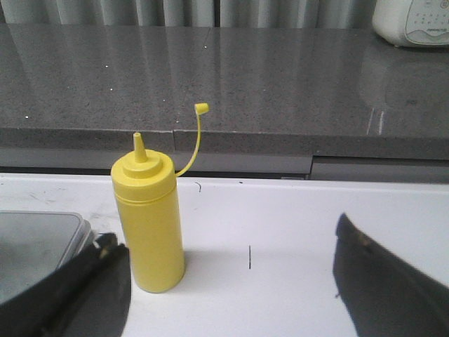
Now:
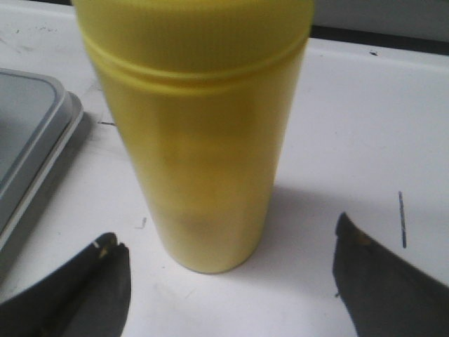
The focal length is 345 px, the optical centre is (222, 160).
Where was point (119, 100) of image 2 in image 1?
[125, 211]
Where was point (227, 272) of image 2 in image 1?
[168, 291]
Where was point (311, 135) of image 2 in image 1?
[208, 225]
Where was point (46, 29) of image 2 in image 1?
[61, 189]
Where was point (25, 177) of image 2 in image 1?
[69, 259]
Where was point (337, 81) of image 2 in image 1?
[221, 198]
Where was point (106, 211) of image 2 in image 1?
hidden
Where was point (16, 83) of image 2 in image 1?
[58, 218]
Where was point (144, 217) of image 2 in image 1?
hidden
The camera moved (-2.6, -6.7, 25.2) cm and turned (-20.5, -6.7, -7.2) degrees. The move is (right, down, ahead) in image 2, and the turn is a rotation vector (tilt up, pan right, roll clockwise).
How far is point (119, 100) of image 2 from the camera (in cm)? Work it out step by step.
Same point in image 1: (125, 211)
Lens distortion: small
Without the rotation = (125, 211) rotated by (20.5, 6.7, 7.2) degrees = (169, 76)
Parallax in x = 169 - 119 = 50 px
Pixels from centre = 169 - 222 = -53 px
Depth = (focal length * move right - pixels from centre * move ahead) / parallax = (345 * (-2.6) - (-53) * 25.2) / 50 = (-897 - (-1335.6)) / 50 = 438.6 / 50 = 8.8 cm
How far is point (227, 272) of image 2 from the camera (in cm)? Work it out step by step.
Same point in image 1: (168, 291)
Lens distortion: small
Without the rotation = (168, 291) rotated by (20.5, 6.7, 7.2) degrees = (204, 157)
Parallax in y = 157 - 272 = -115 px
Pixels from centre = 157 - 160 = -3 px
Depth = (focal length * move down - pixels from centre * move ahead) / parallax = (345 * (-6.7) - (-3) * 25.2) / (-115) = (-2311.5 - (-75.6)) / (-115) = -2235.9 / (-115) = 19.4 cm
